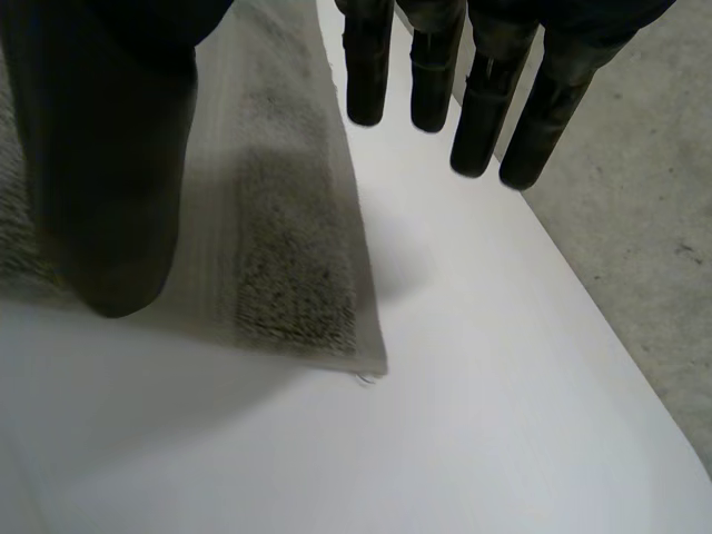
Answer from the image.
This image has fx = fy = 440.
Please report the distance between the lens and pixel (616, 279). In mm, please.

501 mm

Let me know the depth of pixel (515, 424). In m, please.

0.257 m

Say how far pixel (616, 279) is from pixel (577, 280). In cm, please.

4.1 cm

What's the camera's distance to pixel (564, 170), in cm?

51.0 cm

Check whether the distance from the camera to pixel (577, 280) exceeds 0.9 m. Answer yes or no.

no

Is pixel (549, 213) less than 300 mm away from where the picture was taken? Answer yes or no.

no

